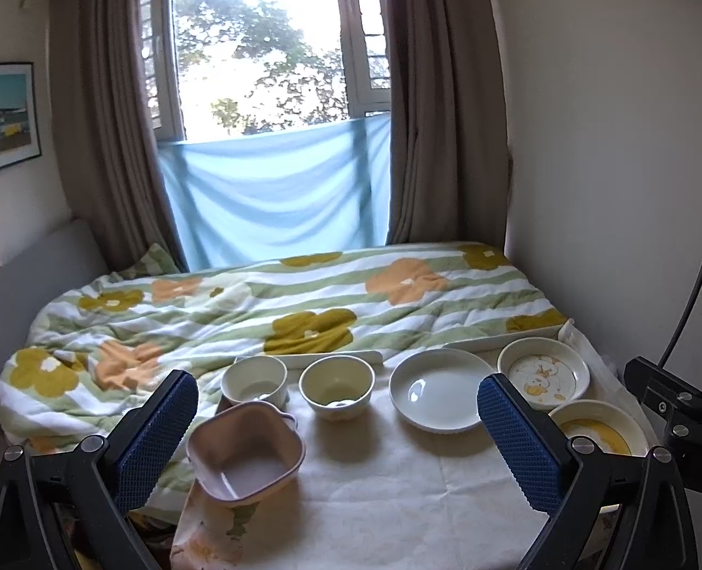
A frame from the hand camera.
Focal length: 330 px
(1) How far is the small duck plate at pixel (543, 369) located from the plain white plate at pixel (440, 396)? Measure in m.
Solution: 0.221
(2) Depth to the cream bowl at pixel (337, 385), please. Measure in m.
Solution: 0.555
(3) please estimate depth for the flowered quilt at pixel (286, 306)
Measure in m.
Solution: 1.161
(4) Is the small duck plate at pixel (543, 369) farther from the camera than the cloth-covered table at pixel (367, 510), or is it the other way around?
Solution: small duck plate
